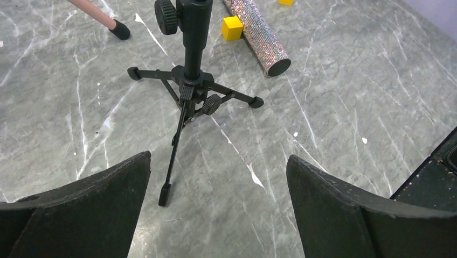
What is the distance that the fingertips are from the tripod stand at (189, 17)? Reply in plain English.
The tripod stand lies roughly 9.5 centimeters from the fingertips.

Should you shift left or right to be lined up with the glittery copper microphone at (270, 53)? Reply in plain English.
Measured against the claw, the glittery copper microphone lies right.

How much does the wrist need to advance for the fingertips to be even with the glittery copper microphone? Reply in plain English.
The fingertips would come level with the glittery copper microphone after a forward move of 21.5 centimeters.

